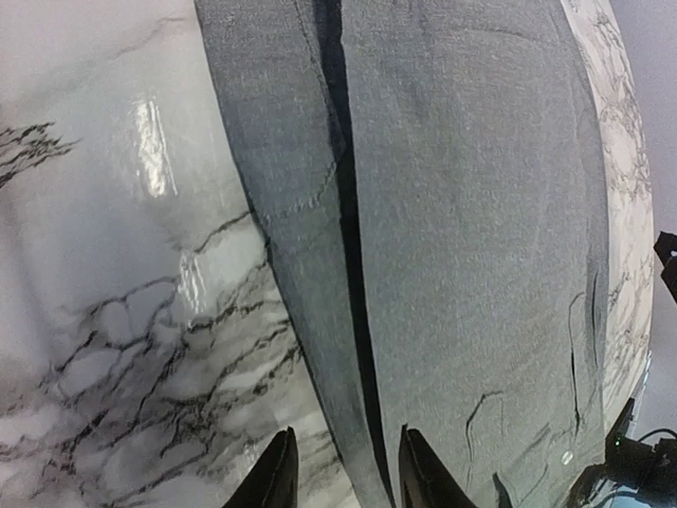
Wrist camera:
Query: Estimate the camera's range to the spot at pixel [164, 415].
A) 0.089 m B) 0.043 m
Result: A
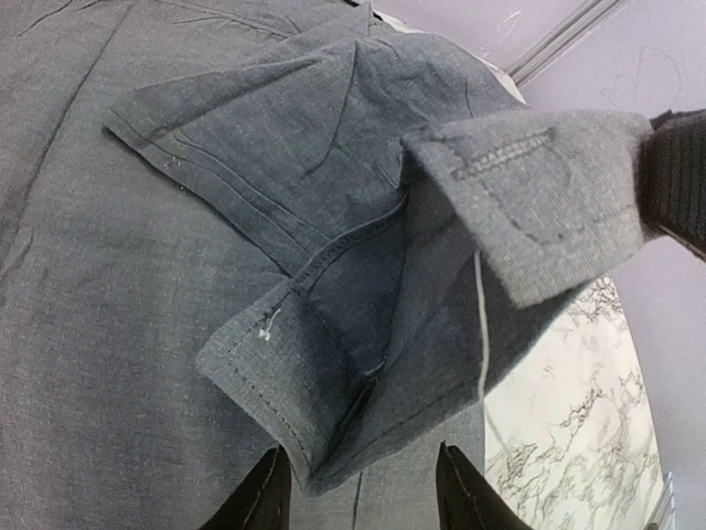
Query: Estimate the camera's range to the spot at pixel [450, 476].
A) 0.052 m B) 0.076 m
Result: B
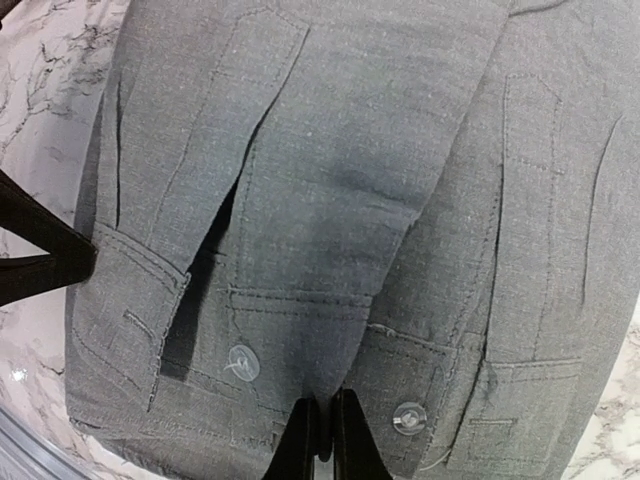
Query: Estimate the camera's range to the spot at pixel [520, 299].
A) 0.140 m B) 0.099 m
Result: B
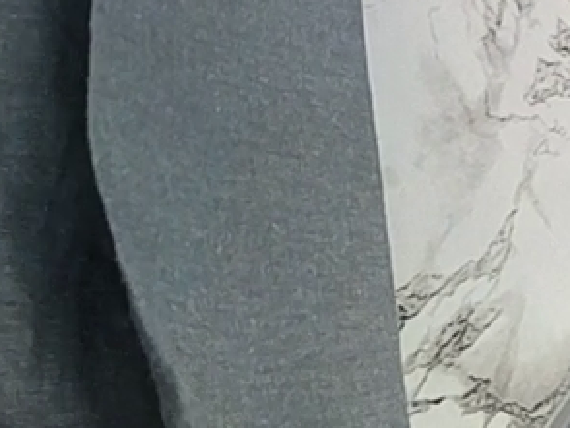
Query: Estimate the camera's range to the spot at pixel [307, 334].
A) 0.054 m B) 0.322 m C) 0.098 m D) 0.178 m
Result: D
